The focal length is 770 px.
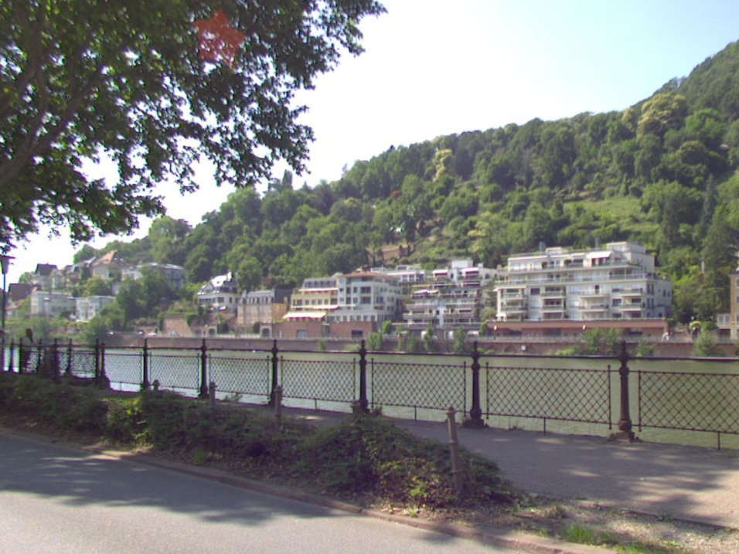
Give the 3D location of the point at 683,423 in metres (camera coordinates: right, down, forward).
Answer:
(3.93, 1.77, 9.32)

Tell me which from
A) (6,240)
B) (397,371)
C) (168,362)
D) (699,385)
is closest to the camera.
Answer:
(699,385)

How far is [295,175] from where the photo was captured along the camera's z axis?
22684 millimetres

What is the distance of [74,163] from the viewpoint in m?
31.6

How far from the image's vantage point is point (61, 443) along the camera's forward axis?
11.4 meters

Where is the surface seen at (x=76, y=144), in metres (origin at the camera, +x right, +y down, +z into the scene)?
(-10.52, -4.60, 28.91)

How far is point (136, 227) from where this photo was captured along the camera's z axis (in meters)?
29.9

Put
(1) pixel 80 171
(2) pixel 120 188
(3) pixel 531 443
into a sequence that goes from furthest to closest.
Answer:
(1) pixel 80 171 → (2) pixel 120 188 → (3) pixel 531 443

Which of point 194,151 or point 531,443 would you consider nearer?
point 531,443

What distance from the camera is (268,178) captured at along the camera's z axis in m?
24.0

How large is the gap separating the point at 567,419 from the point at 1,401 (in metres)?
9.99

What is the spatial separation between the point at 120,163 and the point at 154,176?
206cm

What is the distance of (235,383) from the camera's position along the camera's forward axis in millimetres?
15981

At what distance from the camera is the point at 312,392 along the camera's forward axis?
1425cm

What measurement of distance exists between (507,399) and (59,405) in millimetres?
6981

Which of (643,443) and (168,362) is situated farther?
(168,362)

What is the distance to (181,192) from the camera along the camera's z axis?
25604mm

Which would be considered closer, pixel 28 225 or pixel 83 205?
pixel 83 205

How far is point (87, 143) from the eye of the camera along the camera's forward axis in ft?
97.1

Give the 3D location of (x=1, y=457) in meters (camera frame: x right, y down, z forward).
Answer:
(-4.72, 2.28, 10.21)

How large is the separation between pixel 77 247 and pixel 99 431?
80.2 feet

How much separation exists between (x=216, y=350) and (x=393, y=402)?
16.8 ft

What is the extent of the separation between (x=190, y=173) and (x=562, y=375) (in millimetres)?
17697
